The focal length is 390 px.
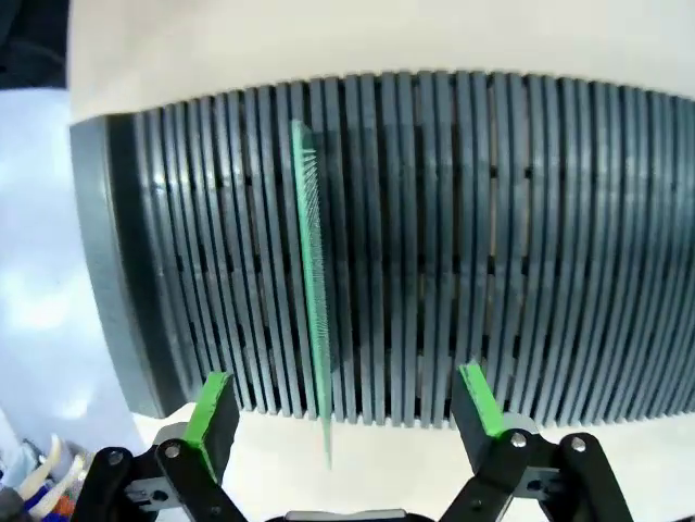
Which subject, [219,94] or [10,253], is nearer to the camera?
[219,94]

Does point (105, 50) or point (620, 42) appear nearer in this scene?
point (620, 42)

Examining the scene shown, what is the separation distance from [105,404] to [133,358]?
1.859m

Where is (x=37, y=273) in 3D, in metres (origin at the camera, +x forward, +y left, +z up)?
(1.449, 1.456, -0.031)

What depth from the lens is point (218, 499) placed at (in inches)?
2.93

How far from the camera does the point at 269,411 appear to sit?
0.715 feet

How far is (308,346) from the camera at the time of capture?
19.7cm

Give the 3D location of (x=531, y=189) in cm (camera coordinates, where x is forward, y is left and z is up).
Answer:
(15.7, -8.0, 3.4)

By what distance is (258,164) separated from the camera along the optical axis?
174mm

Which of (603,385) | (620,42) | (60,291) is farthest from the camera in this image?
(60,291)

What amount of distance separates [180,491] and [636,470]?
0.289 meters

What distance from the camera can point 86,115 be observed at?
0.688 ft

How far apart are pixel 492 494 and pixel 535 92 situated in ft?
0.490

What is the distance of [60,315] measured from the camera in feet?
4.887

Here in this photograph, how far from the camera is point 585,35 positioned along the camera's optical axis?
0.145 metres

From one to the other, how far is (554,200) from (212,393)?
0.511ft

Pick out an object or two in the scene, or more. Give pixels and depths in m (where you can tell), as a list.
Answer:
- thin green rectangular PCB (313,273)
- black ribbed plastic rack (521,218): 0.159 m

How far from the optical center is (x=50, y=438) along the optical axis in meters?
1.889
